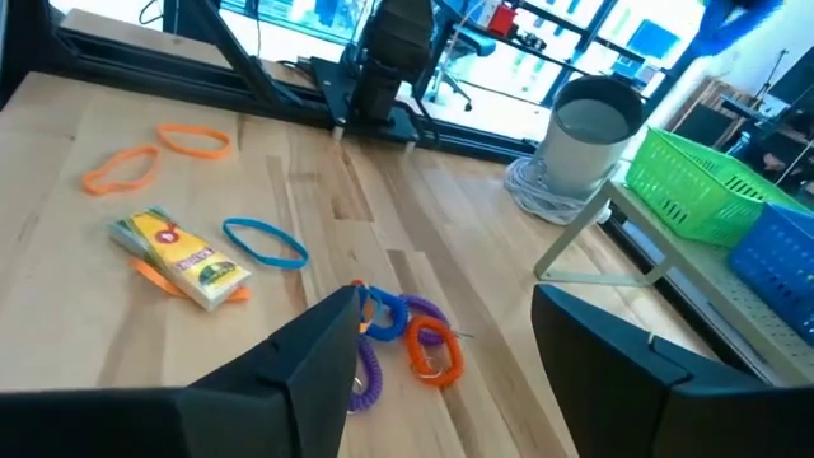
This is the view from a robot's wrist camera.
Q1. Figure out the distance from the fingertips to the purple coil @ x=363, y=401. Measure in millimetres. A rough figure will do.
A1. Around 194 millimeters.

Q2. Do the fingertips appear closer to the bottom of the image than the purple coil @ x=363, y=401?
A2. No.

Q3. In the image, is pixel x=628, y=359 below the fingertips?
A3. Yes.

